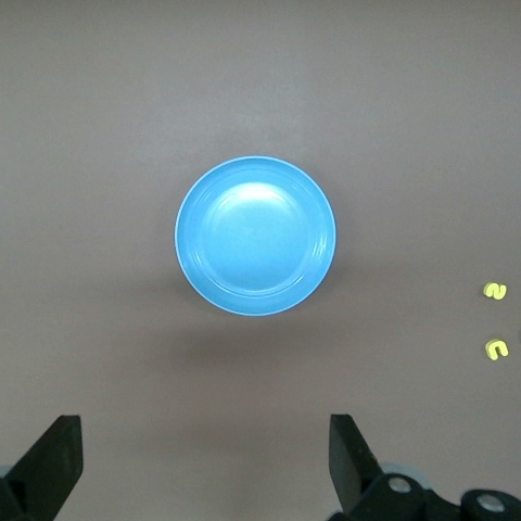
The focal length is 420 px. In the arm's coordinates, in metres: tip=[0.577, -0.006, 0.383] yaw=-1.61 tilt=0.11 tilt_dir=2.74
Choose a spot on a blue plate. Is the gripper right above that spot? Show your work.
Blue plate: at (255, 230)
Spot straight below the gripper: (237, 256)
Offset right in the picture ≈ 0.024 m
Offset up in the picture ≈ 0.032 m
Picture right, in the arm's axes = (cos(yaw), sin(yaw)) = (cos(-1.61), sin(-1.61)) = (-0.039, -0.999)
Picture up, in the arm's axes = (-sin(yaw), cos(yaw)) = (0.999, -0.039)
Move = offset right × picture right + offset up × picture up = 0.024 × (-0.039, -0.999) + 0.032 × (0.999, -0.039) = (0.031, -0.025) m
New position = tip + move = (0.577, -0.006) + (0.031, -0.025) = (0.608, -0.031) m
Length of the move = √(0.031² + (-0.025)²) = 0.040 m
Lined up (within 0.02 m)? 0.040 ≥ 0.02, so no
